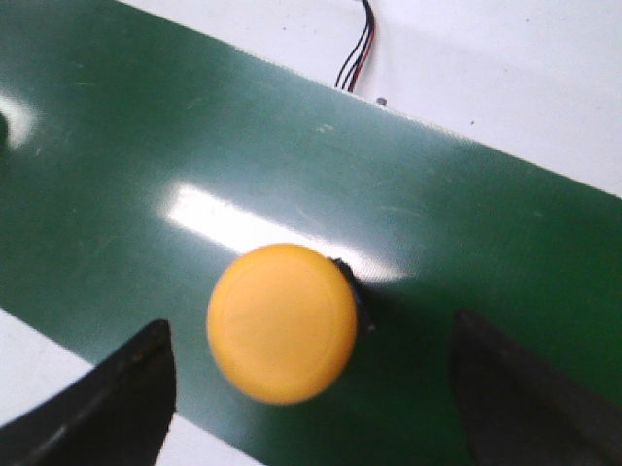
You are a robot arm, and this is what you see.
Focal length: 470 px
Query: Roughly how far is the point at (99, 99) from the point at (604, 40) in the actual scene? I need it in cm. Number only.
Result: 25.9
Query: Tell me the distance from the viewpoint to the point at (255, 119). I need it in cm. Number only.
Result: 20.7
Query: What's the range from the camera to the point at (287, 330)? I need it in cm. Number only.
Result: 12.4
Query: Let me know the depth of the point at (99, 99). I need it in cm. Number only.
Result: 21.9
Query: Can you tell me whether the point at (604, 40) or the point at (266, 109) is closer to the camera?
Result: point at (266, 109)
Query: Can you tell if the point at (23, 76) is closer to the camera than the point at (242, 354)? (Y/N)
Result: N
